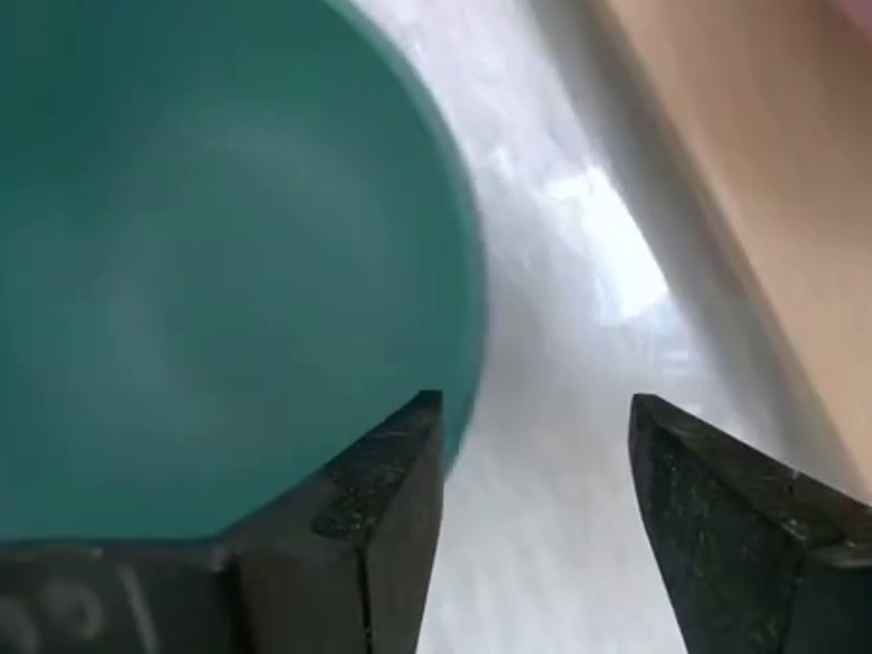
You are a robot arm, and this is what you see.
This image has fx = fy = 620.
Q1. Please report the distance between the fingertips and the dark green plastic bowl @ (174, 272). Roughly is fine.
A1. The dark green plastic bowl @ (174, 272) is 5in away.

